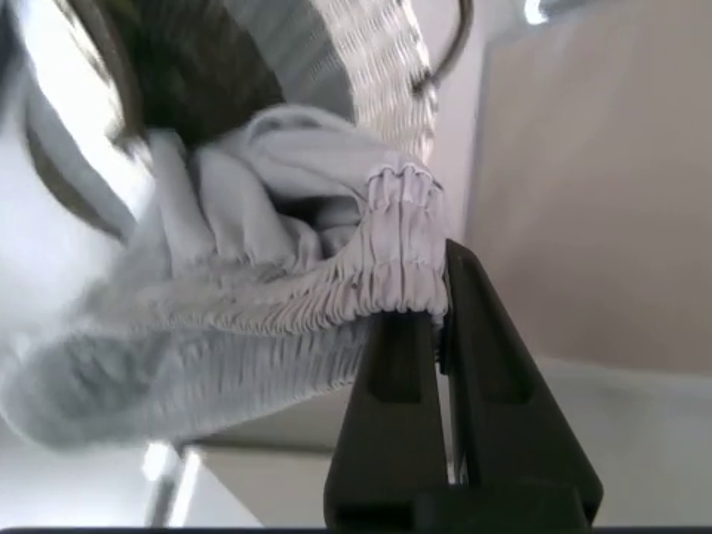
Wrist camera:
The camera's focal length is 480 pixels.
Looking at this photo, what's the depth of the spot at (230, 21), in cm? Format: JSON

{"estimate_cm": 65.8}

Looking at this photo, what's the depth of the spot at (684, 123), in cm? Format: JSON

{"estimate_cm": 81.1}

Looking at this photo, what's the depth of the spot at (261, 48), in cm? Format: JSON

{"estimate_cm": 66.6}

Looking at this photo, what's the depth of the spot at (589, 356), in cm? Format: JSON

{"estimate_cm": 85.6}

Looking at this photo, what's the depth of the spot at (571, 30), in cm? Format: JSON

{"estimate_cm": 103.3}

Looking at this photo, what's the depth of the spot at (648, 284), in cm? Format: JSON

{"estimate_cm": 80.1}

